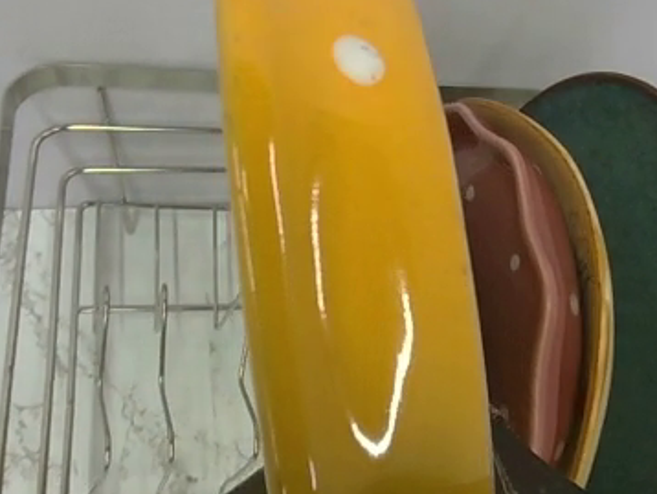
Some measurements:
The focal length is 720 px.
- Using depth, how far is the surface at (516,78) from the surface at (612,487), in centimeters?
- ~22.0 centimeters
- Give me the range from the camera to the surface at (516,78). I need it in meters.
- Close to 0.376 meters.
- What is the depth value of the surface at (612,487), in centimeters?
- About 24.5 centimeters from the camera.
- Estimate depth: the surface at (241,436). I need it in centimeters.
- Roughly 38.0 centimeters from the viewpoint.
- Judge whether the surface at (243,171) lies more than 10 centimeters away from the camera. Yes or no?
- No.
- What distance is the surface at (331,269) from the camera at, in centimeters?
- The depth is 7.5 centimeters.
